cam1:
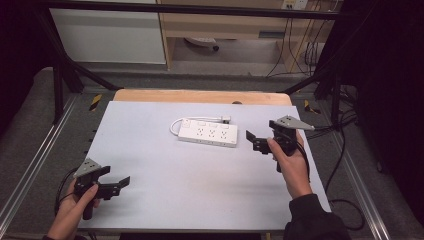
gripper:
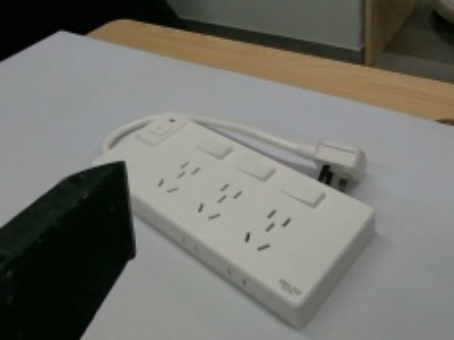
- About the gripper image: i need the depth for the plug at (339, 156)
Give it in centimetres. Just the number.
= 30.1
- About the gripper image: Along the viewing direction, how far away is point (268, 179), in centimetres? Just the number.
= 30.9
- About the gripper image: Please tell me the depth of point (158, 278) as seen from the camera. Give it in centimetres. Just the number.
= 29.8
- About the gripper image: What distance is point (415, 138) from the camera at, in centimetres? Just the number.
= 34.7
